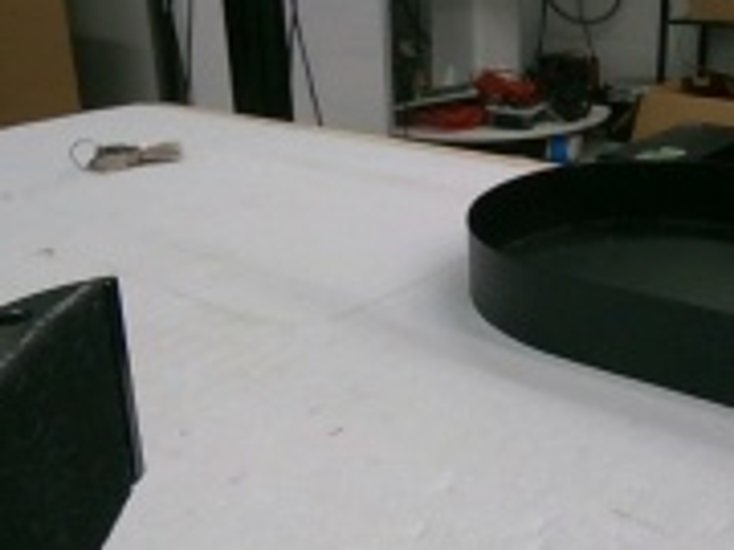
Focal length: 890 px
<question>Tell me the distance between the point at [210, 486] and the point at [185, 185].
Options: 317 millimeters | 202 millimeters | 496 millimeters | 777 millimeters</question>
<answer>317 millimeters</answer>
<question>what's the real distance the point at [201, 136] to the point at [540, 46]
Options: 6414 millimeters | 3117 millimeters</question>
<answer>3117 millimeters</answer>
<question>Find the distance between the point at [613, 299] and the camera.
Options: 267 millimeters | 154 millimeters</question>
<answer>267 millimeters</answer>
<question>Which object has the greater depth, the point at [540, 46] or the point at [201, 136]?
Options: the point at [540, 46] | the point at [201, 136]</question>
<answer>the point at [540, 46]</answer>
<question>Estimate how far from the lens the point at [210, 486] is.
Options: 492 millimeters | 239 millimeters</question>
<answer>239 millimeters</answer>
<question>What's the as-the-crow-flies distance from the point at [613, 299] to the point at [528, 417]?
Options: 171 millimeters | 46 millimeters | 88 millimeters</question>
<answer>46 millimeters</answer>
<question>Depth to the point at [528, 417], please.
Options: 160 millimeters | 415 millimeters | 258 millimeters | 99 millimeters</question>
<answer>258 millimeters</answer>
